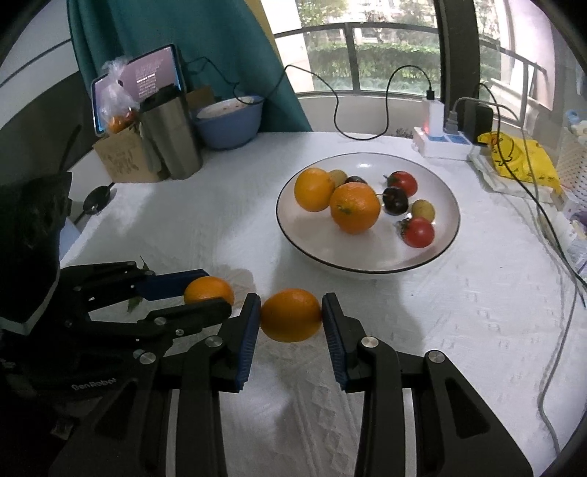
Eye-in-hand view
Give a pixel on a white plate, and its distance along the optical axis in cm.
(449, 235), 15.2 centimetres

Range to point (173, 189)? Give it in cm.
34.8 centimetres

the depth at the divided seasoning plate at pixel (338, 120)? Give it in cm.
not in view

